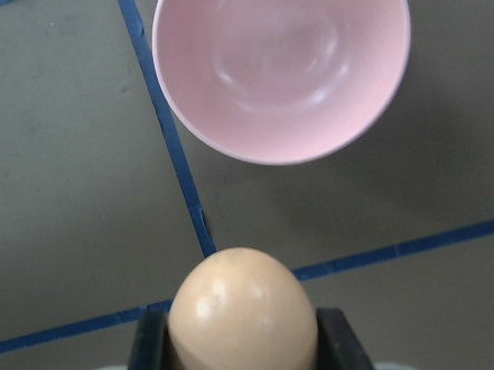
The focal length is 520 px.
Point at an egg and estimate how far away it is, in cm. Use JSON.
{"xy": [242, 316], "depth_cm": 13.5}
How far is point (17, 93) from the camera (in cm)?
35.6
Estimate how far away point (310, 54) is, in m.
0.319
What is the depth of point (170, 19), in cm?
28.9
